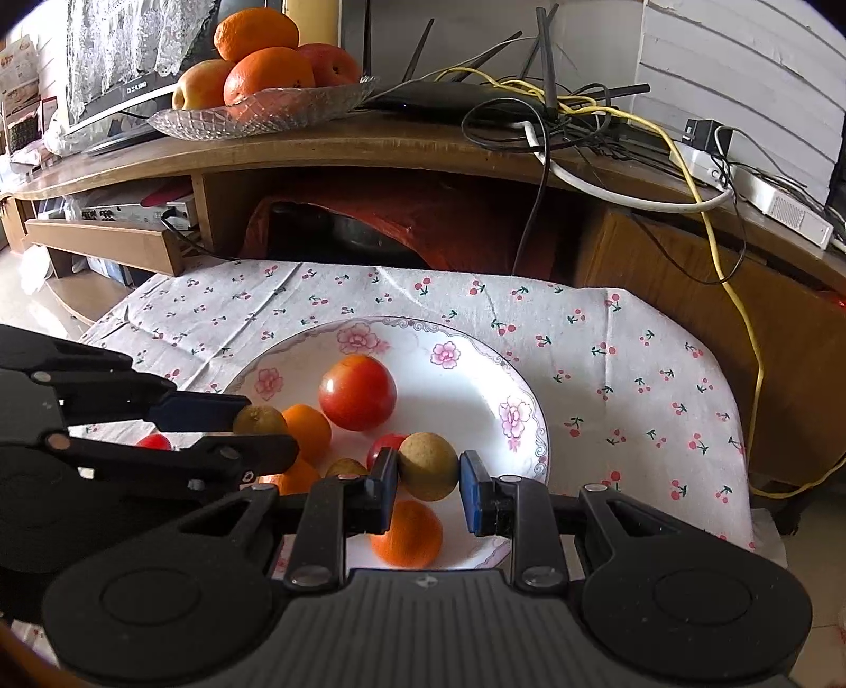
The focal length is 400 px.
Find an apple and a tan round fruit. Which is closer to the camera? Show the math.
Apple: pixel (201, 84), depth ≈ 25.6 cm
Tan round fruit: pixel (428, 465), depth ≈ 13.6 cm
Comparison: 13.6 < 25.6
Answer: tan round fruit
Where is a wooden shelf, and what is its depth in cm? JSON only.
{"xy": [370, 148], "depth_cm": 27.1}
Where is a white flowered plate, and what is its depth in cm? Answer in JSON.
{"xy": [475, 381], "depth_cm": 23.7}
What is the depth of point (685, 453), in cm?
21.3
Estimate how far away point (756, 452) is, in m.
0.31
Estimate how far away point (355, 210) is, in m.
0.37
